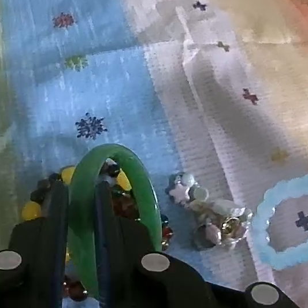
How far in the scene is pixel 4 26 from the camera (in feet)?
0.933

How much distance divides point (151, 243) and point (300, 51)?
333 mm

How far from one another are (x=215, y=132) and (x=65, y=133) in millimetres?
118

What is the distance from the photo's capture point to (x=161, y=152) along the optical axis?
0.265 meters

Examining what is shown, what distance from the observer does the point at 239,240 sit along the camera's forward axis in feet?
0.816

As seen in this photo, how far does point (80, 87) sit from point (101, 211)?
187mm

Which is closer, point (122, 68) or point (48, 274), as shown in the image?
point (48, 274)

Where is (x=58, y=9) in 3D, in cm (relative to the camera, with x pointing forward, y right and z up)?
(30.7, -8.7, 13.7)

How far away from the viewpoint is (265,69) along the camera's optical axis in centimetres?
32.6

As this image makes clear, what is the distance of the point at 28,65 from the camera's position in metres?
0.272

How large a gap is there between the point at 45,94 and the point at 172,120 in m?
0.101

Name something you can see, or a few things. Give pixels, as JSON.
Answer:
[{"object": "green bangle", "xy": [147, 189]}, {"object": "pale blue bracelet", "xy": [262, 223]}]

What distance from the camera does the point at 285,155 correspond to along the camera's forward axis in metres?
0.286

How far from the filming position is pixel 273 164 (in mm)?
280

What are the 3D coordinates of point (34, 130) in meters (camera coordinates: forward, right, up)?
(0.251, -0.087, 0.016)

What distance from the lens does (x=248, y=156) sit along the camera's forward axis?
11.00 inches

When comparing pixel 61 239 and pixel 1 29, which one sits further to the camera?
pixel 1 29

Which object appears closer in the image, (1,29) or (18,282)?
(18,282)
